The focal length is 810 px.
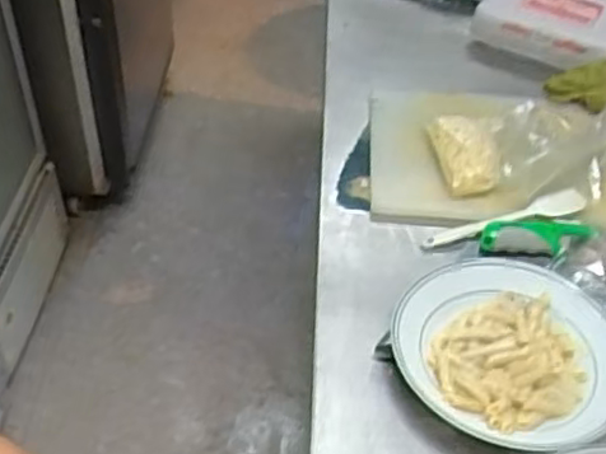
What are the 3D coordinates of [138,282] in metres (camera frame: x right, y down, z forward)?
(-0.414, 0.141, 2.007)

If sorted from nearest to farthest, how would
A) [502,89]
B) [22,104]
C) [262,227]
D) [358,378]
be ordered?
1. [358,378]
2. [502,89]
3. [22,104]
4. [262,227]

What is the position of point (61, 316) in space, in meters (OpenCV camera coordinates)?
(-0.578, 0.213, 1.909)

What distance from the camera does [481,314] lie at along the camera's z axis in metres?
0.82

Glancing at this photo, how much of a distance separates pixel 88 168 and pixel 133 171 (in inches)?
8.81

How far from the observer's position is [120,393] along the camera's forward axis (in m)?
1.74

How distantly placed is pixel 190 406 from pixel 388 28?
3.004ft

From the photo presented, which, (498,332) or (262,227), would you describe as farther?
(262,227)

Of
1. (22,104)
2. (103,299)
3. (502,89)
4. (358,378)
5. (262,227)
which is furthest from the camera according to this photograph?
(262,227)

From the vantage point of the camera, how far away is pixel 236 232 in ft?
7.08

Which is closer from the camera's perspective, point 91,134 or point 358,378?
point 358,378

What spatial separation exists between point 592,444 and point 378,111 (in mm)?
544

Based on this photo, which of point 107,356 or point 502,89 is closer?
point 502,89

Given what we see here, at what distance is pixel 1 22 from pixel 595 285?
1.35m

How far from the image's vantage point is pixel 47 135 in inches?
76.30

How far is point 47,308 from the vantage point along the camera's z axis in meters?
1.92

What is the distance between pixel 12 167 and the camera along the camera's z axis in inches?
64.89

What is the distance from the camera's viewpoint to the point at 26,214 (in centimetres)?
178.7

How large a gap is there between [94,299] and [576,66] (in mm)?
1265

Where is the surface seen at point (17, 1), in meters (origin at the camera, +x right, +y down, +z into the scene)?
(-0.631, -0.498, 1.756)

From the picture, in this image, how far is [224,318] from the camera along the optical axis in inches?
75.75

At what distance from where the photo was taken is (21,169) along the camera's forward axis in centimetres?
170.6

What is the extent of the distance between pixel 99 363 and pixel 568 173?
119.5 cm
